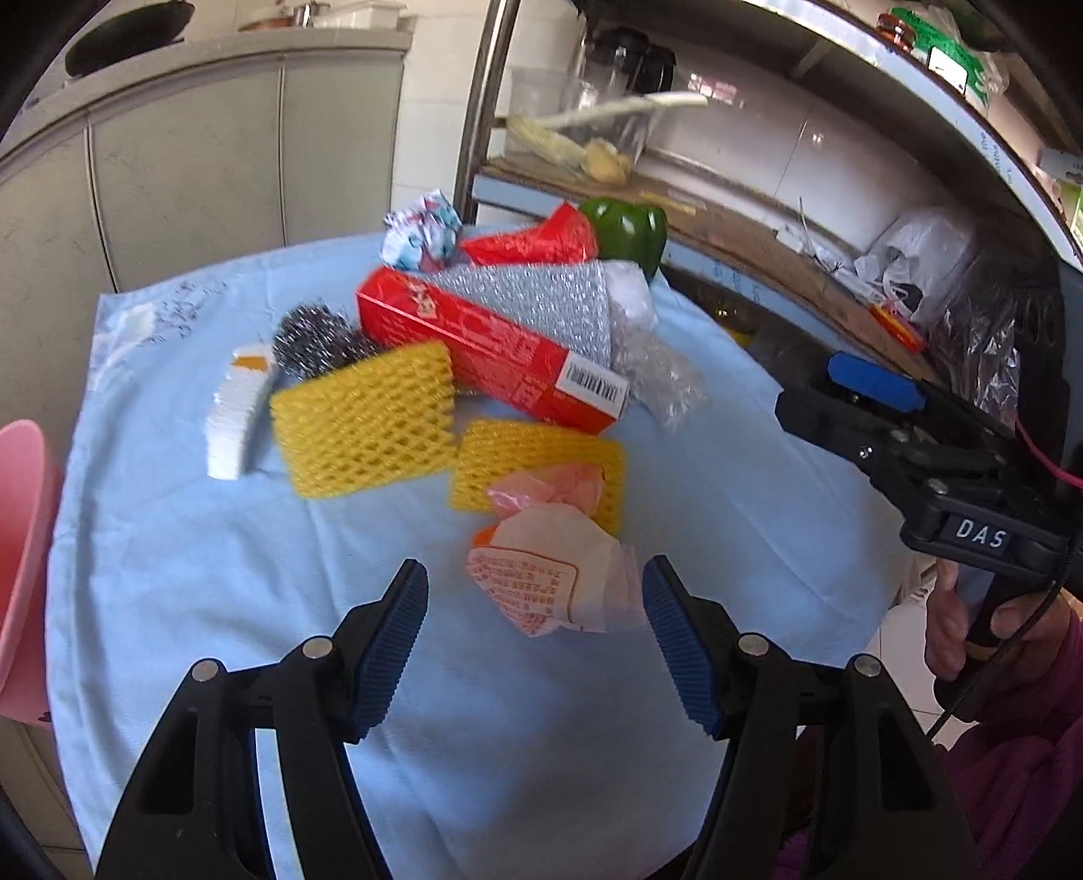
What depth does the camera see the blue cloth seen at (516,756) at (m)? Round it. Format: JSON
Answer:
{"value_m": 0.12}
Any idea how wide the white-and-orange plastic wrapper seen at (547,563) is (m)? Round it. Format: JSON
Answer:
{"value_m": 0.05}
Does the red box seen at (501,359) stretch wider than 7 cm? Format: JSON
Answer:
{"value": false}
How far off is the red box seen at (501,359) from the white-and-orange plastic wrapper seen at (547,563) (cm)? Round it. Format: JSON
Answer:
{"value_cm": 9}
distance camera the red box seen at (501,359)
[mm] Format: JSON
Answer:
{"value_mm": 176}
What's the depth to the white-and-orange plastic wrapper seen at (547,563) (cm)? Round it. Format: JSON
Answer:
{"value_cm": 13}
